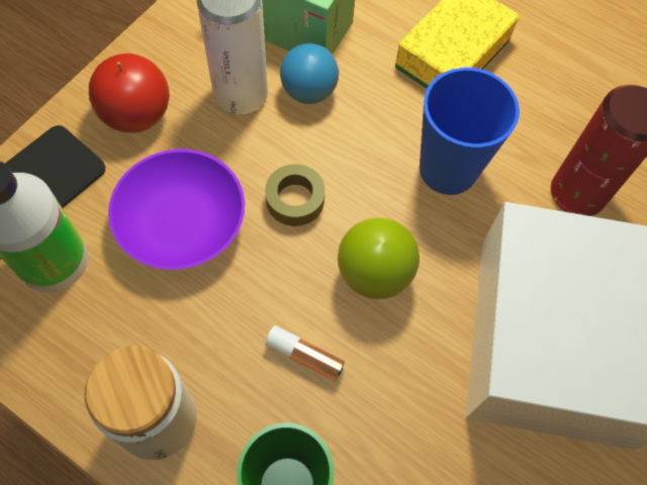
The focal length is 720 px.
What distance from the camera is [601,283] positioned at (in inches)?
21.42

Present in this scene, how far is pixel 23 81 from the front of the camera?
5.086 ft

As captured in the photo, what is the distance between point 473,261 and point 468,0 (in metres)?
0.269

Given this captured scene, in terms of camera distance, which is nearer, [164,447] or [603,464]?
[164,447]

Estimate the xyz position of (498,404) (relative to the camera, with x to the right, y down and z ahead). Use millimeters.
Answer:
(128, 118, 522)

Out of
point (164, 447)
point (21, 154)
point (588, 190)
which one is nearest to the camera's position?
point (164, 447)

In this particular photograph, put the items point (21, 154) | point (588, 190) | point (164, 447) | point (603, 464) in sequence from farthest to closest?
1. point (21, 154)
2. point (588, 190)
3. point (603, 464)
4. point (164, 447)

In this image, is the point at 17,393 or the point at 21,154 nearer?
the point at 17,393

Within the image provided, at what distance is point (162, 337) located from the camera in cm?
59.9

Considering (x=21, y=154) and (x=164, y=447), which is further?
(x=21, y=154)

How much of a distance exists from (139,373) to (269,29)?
1.269ft

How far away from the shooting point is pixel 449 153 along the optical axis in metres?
0.588

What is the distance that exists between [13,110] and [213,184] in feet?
3.465

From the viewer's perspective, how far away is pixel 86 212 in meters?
0.645

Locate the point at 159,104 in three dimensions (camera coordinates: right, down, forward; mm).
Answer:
(-148, -124, 647)

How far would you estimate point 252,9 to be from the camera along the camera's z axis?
57.9cm

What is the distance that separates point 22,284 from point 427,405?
0.357 m

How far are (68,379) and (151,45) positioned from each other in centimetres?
34.3

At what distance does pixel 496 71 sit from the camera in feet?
2.382

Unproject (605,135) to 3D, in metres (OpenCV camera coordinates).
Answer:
(0.218, -0.083, 0.555)

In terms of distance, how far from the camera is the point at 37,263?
1.835 ft

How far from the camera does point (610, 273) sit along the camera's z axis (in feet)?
1.797

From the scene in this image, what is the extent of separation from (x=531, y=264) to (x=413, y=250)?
9.2 centimetres
